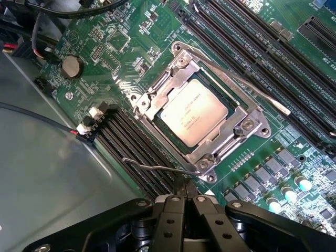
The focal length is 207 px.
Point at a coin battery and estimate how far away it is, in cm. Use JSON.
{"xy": [72, 66], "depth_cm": 19.2}
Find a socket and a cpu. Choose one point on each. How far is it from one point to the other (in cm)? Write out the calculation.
Socket: at (251, 128), depth ~ 15.2 cm
Cpu: at (194, 114), depth ~ 16.1 cm
Difference across the image ~ 4.2 cm
Depth difference = 16.1 - 15.2 = 0.9 cm
Total distance = sqrt(difference across the image**2 + depth difference**2) = sqrt(4.2**2 + 0.9**2) = 4.3 cm
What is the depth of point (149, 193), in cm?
18.8
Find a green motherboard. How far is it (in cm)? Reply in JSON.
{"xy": [131, 58], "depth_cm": 17.9}
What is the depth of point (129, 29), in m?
0.176
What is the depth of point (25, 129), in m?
0.160
